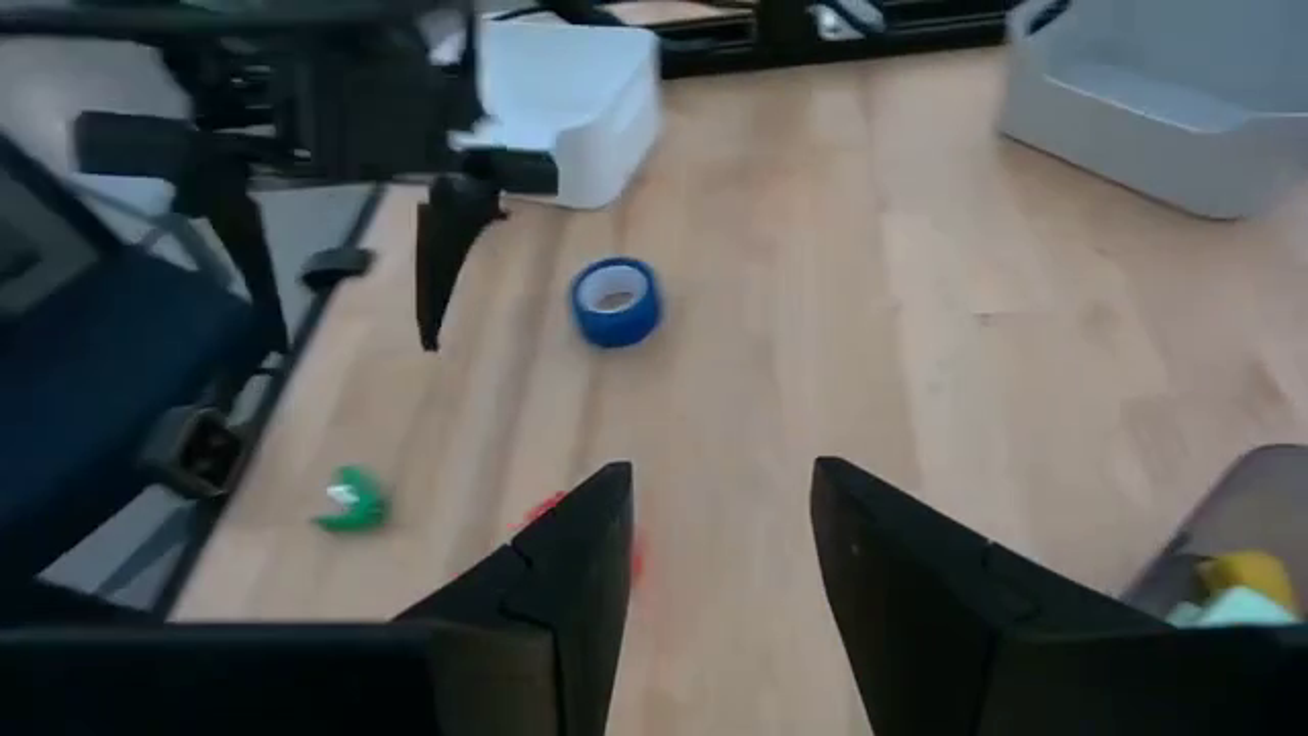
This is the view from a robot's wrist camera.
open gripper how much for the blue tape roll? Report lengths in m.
0.057 meters
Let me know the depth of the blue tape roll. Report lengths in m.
0.453 meters
